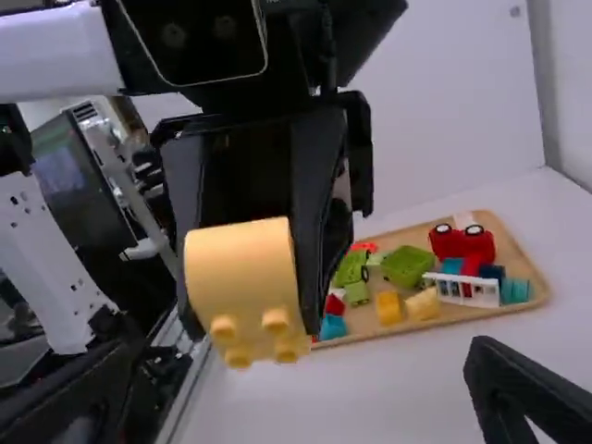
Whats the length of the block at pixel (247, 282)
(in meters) Around 0.046 meters.
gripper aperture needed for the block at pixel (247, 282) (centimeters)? Around 3.1 centimeters.
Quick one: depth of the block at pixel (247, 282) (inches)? Around 4.1 inches.
